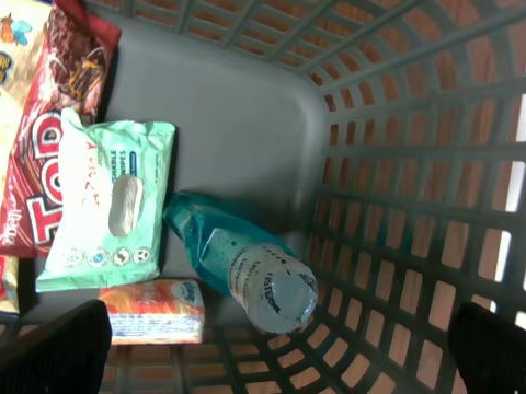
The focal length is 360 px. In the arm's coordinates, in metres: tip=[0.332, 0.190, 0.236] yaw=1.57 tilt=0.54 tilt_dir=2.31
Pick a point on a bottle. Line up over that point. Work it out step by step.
Bottle: pixel (246, 263)
Where the gripper would land: (187, 230)
Gap right in the picture ~ 0.013 m
Gap up in the picture ~ -0.002 m
Picture right, in the arm's axes = (cos(yaw), sin(yaw)) = (cos(1.57), sin(1.57)) = (0.001, 1.000)
Picture up, in the arm's axes = (-sin(yaw), cos(yaw)) = (-1.000, 0.001)
Move = gap right * picture right + gap up * picture up = 0.013 * (0.001, 1.000) + (-0.002) * (-1.000, 0.001) = (0.002, 0.013) m
Target = tip + move = (0.332, 0.190) + (0.002, 0.013) = (0.334, 0.203) m
Length of the move = sqrt(0.002**2 + 0.013**2) = 0.013 m
Lined up to begin with (within 0.02 m)? 0.013 < 0.02, so yes
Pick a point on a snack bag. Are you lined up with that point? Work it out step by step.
Snack bag: pixel (116, 152)
Where the gripper would land: (187, 230)
Gap right in the picture ~ -0.039 m
Gap up in the picture ~ 0.048 m
Picture right, in the arm's axes = (cos(yaw), sin(yaw)) = (cos(1.57), sin(1.57)) = (0.001, 1.000)
Picture up, in the arm's axes = (-sin(yaw), cos(yaw)) = (-1.000, 0.001)
Move = gap right * picture right + gap up * picture up = -0.039 * (0.001, 1.000) + 0.048 * (-1.000, 0.001) = (-0.048, -0.039) m
Target = tip + move = (0.332, 0.190) + (-0.048, -0.039) = (0.284, 0.151) m
Length of the move = sqrt((-0.048)**2 + (-0.039)**2) = 0.062 m
Lined up (within 0.02 m)? 0.062 >= 0.02, so no
